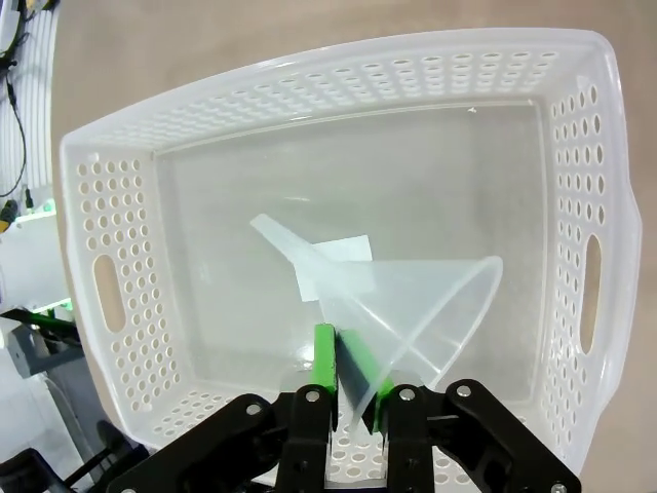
1. Note to self: check how much farther the point at x=18, y=332 is from the camera than the point at x=295, y=394.
~112.1 centimeters.
2. For the log: distance between the point at x=18, y=332 and the point at x=174, y=400?
~163.7 centimeters.
3. Report the point-to-point distance between the point at x=295, y=394 and the point at x=60, y=293.
~53.9 centimeters.
4. Estimate how far from the lens the point at x=523, y=431 is.
~8.3 centimeters.
5. how far is it the point at x=402, y=130 to the point at x=531, y=297
~12.1 centimeters.
6. What's the z-distance of the point at x=402, y=130 from the camera?
~19.7 centimeters.
7. Tell me which of the point at x=60, y=293 and the point at x=531, y=297 is more distant from the lens.
The point at x=60, y=293.
